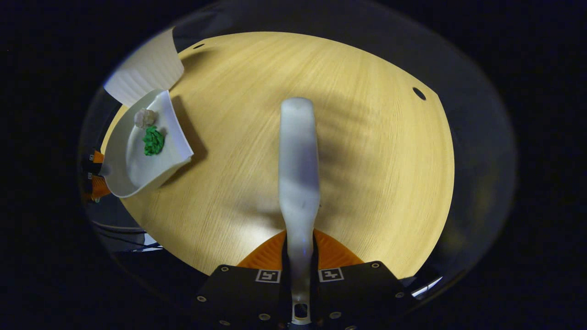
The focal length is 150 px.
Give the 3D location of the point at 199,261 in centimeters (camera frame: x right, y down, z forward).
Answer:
(-12.9, 13.4, 15.5)

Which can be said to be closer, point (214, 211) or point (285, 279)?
point (285, 279)

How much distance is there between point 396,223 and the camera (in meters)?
0.162

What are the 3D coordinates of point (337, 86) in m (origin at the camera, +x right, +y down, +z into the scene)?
(0.071, -0.157, 0.177)

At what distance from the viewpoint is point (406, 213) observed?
163 millimetres

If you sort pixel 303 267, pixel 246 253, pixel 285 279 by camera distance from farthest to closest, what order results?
1. pixel 246 253
2. pixel 303 267
3. pixel 285 279

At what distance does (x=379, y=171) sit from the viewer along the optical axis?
0.547ft

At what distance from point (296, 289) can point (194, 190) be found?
0.168 meters

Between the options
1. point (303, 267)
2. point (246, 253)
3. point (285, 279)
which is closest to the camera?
point (285, 279)

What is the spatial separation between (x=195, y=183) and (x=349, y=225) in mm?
198

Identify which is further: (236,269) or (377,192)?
(377,192)

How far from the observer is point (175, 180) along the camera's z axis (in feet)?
0.536

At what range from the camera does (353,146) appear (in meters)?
0.169

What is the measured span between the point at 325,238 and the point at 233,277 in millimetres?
77

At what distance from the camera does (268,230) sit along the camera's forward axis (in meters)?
0.160

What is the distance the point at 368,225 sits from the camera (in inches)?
6.35

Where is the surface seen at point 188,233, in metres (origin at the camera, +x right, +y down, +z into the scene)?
(-0.137, 0.084, 0.158)

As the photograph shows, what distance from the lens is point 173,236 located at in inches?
6.18

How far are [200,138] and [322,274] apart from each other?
8.24 inches

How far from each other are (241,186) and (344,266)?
13.7 centimetres

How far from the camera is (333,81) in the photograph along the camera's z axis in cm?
17.8

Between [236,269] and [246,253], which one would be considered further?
[246,253]
